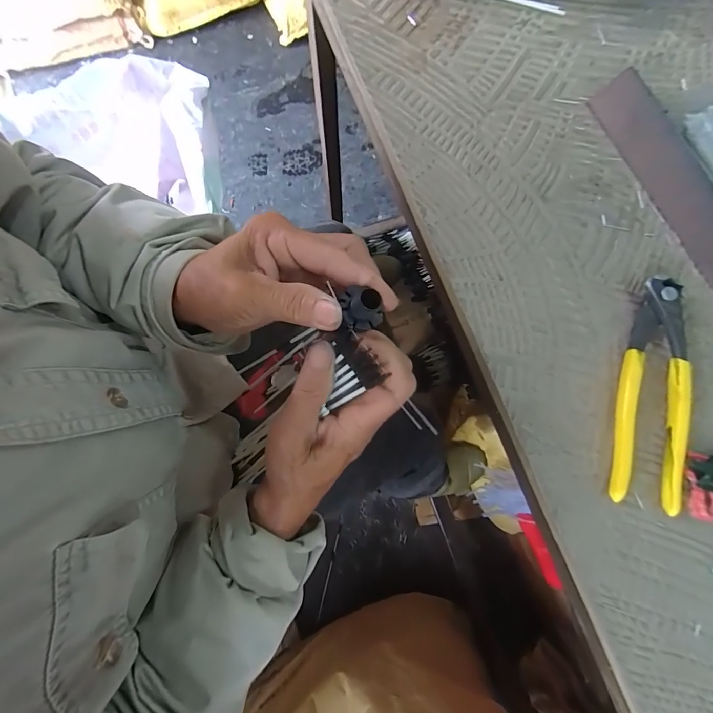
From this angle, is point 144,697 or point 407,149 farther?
point 407,149

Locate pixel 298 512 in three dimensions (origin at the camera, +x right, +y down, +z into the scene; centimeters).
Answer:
(-3.6, 9.6, 23.9)

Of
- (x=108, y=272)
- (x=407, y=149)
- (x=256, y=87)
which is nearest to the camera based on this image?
(x=108, y=272)

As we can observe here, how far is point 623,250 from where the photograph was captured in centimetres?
30.7

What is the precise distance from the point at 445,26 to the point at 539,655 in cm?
107.0

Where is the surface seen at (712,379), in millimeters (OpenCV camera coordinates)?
(265, 17, 289)

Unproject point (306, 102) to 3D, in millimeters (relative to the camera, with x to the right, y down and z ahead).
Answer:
(-167, -848, 1299)

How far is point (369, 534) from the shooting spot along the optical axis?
40.22 inches

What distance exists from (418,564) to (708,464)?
86.9 cm

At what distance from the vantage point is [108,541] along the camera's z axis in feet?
0.56

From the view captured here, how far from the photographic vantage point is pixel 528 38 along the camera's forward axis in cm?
34.8

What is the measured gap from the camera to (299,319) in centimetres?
20.4

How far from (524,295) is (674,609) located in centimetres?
23.0

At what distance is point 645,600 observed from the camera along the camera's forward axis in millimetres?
255

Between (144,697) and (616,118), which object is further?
(616,118)

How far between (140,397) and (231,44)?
166.7 centimetres

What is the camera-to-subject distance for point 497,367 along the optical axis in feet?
0.93

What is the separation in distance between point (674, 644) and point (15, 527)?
1.207 feet

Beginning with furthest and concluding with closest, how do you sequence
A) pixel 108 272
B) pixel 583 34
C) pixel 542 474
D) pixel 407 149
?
pixel 583 34
pixel 407 149
pixel 542 474
pixel 108 272

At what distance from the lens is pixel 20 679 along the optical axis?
0.464 feet

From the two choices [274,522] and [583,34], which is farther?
[583,34]

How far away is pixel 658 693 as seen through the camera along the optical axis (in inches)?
9.64

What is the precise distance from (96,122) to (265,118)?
82.8 cm
